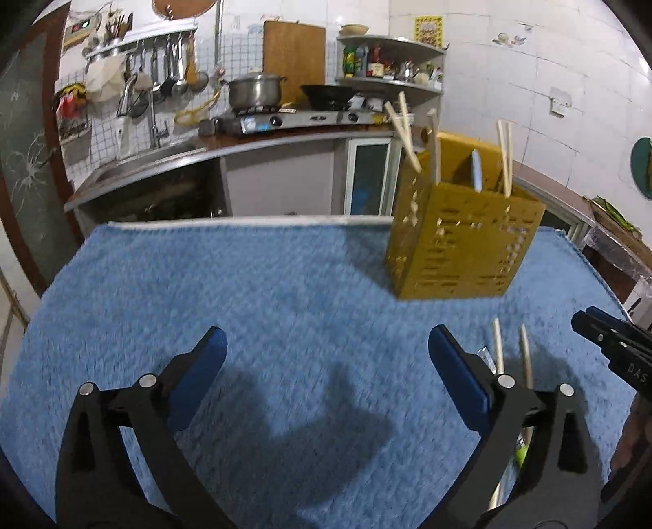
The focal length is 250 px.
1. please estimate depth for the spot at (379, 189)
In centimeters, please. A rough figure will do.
141 centimeters or so.
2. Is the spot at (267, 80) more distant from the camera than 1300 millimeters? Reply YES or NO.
NO.
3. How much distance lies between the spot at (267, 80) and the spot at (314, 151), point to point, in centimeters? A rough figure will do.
I get 40 centimeters.
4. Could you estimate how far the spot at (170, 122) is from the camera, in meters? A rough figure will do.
The spot at (170, 122) sits about 0.96 meters away.
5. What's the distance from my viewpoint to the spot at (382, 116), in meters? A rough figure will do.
Somewhere near 1.38 meters.
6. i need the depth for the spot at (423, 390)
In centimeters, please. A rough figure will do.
I'd estimate 17 centimeters.
